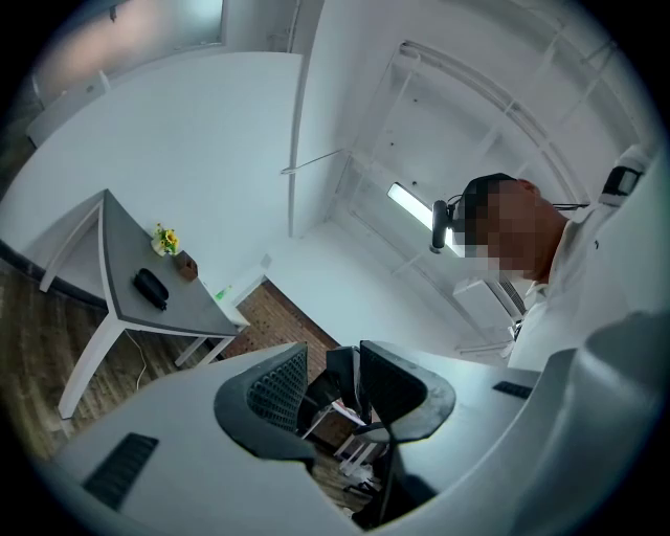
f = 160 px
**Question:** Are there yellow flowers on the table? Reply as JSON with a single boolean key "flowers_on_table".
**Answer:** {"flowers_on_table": true}

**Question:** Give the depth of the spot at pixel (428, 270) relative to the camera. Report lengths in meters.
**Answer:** roughly 2.61 m

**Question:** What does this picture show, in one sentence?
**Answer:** A wide-angle gripper camera view of a white room with a person on the right and a grey-topped table with a few small items on the left.

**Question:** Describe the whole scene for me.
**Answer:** A fisheye view of a white-walled room with a wood-look floor and a grey-topped table holding a small plant with yellow flowers, a brown box and a black case-like item. A person in a white top and dark cap, with a camera-like device on their head, is at the right. The gripper's black textured fingers are at the bottom centre.

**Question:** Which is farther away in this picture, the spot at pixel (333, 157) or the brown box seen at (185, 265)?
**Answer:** the spot at pixel (333, 157)

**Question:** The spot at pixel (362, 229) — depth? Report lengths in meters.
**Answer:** roughly 2.84 m

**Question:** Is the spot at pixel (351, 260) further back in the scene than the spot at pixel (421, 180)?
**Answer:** yes

